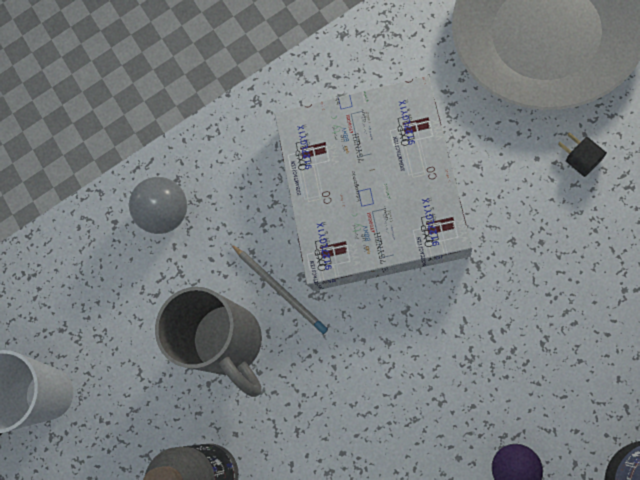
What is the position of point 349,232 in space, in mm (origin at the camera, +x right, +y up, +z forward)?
(27, 7, 691)

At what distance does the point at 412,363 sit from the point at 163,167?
1.066ft

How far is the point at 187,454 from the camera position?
0.611 metres

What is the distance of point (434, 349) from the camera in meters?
0.692

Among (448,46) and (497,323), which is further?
(448,46)

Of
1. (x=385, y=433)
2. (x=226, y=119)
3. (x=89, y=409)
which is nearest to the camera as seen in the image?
(x=385, y=433)

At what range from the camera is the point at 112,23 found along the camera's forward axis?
1.696m

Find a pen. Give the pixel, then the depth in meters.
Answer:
[281,290], 0.720 meters

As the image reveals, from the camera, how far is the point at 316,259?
2.264ft

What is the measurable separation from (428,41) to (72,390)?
0.500 meters

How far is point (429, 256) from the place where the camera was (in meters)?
0.674

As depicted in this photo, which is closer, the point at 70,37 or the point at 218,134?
the point at 218,134

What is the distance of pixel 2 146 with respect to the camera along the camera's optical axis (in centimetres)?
166.7

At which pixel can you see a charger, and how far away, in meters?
(584, 155), 0.687 meters

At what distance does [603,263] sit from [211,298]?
1.183 ft

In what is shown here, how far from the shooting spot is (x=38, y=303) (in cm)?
76.5

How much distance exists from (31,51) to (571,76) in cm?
136.9

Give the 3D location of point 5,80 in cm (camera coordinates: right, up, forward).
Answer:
(-71.9, 36.5, 170.6)

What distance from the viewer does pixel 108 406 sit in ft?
2.389
